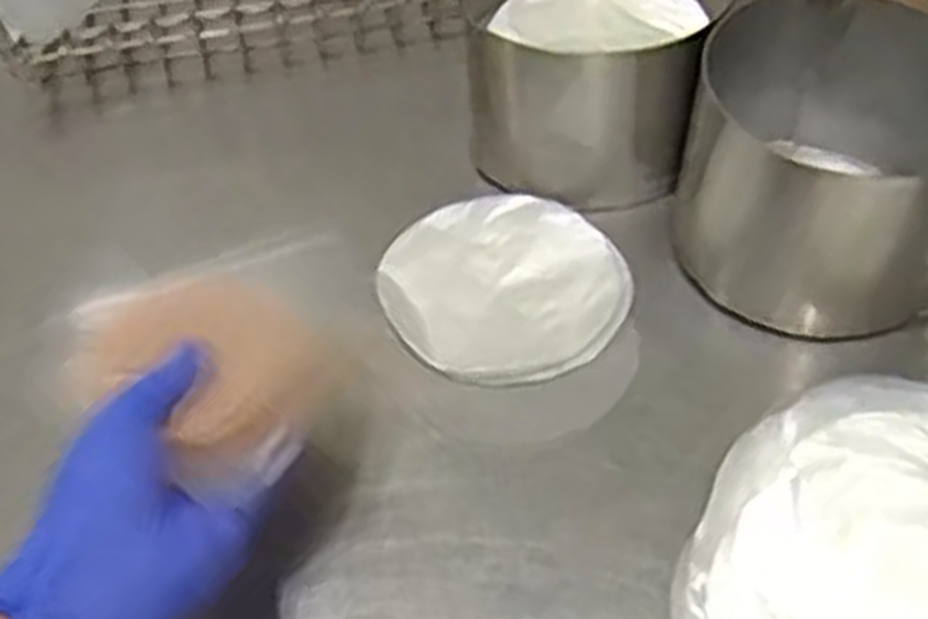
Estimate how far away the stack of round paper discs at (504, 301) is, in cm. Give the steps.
Opposite edges: (375, 289), (633, 289)
True size ≈ 13.3 cm
Apparent size = 633 - 375 = 258 px
Focal length ≈ 1170 px
Depth = focal length · true size / apparent size = 1170 · 13.3 / 258 = 60.3 cm
